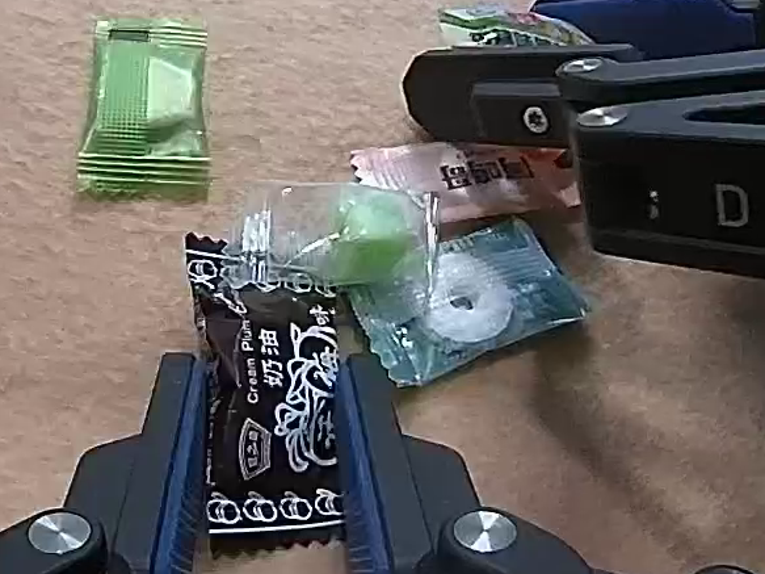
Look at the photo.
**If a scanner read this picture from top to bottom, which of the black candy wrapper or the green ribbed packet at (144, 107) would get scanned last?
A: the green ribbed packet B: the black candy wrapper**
B

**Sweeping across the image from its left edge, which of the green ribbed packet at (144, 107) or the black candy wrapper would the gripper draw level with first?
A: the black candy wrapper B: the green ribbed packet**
B

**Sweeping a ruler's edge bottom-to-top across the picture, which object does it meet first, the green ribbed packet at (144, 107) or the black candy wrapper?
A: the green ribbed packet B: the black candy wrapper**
B

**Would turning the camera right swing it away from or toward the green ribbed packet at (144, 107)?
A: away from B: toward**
A

